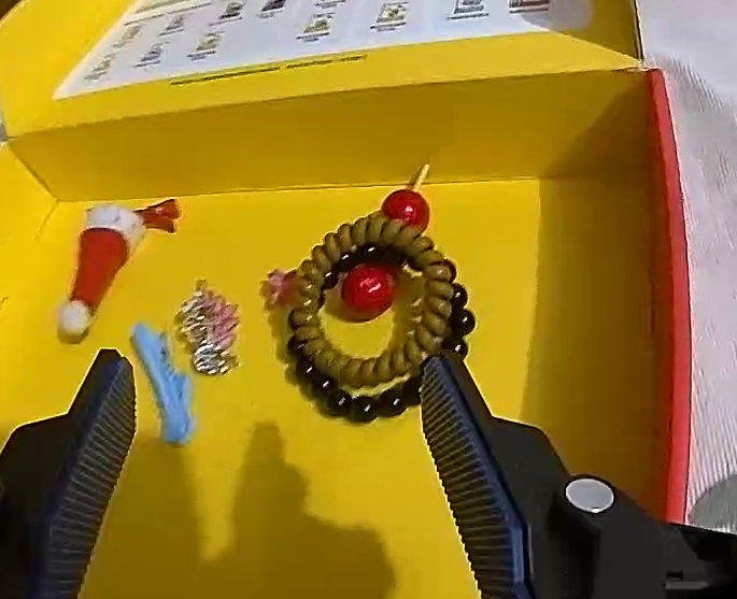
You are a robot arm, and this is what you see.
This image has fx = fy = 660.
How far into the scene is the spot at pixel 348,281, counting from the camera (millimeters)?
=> 237 millimeters
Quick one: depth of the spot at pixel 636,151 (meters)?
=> 0.236 meters
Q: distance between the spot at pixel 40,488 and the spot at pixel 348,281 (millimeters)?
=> 165 millimeters
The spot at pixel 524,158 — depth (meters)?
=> 0.254 meters
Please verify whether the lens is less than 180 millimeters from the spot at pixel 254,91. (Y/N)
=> N
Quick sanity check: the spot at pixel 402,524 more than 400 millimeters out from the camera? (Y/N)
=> N
